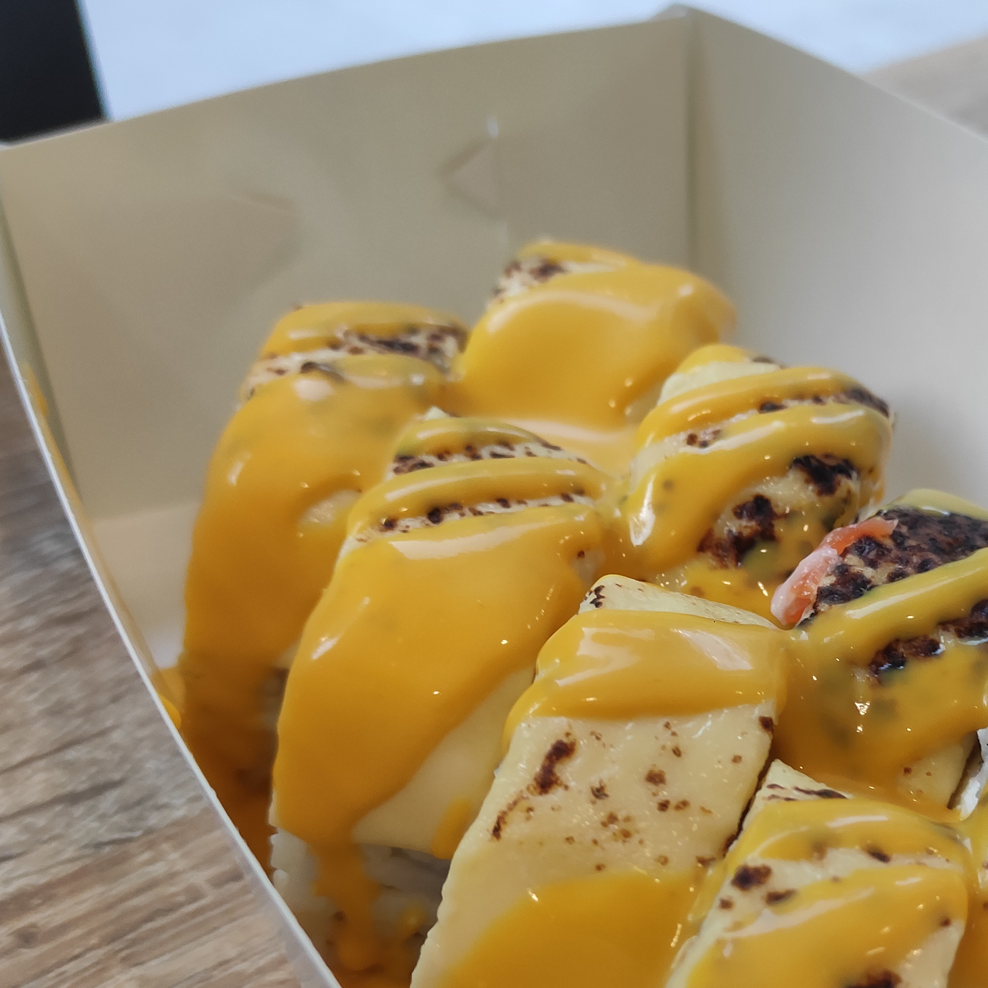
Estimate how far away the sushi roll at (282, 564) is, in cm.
20.1
